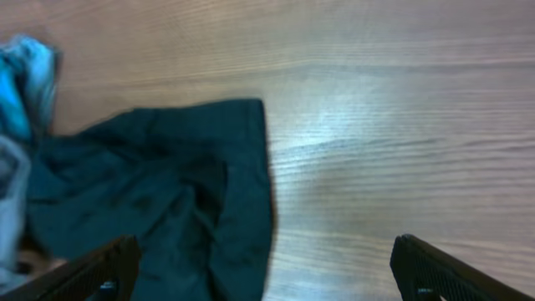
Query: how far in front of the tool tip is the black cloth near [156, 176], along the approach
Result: 0.202 m.
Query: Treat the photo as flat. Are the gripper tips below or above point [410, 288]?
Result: Above.
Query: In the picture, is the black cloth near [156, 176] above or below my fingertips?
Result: Above.
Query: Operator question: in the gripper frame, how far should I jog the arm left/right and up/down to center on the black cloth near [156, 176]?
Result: Left: 0.128 m / down: 0.089 m.
